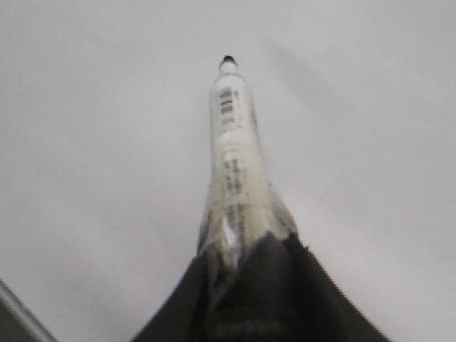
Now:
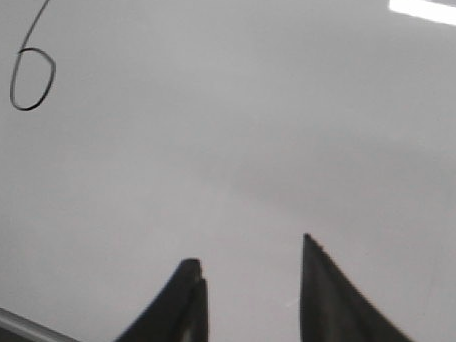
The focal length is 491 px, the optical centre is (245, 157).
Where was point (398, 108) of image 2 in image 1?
out of view
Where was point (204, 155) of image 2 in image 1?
hidden
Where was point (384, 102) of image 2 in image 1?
out of view
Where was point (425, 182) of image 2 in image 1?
out of view
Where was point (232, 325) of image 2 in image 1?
out of view
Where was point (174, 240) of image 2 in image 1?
out of view
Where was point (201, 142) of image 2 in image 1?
hidden
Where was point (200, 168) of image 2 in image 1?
hidden
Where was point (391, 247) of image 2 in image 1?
out of view
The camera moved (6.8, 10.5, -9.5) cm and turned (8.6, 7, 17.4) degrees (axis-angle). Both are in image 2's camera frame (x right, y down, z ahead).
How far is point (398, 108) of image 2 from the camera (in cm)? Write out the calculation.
In image 1: out of view, so can't triangulate
Depth by eye: about 29.0 cm
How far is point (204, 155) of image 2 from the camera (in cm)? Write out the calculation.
In image 1: hidden, so can't triangulate
Depth by eye: about 33.8 cm
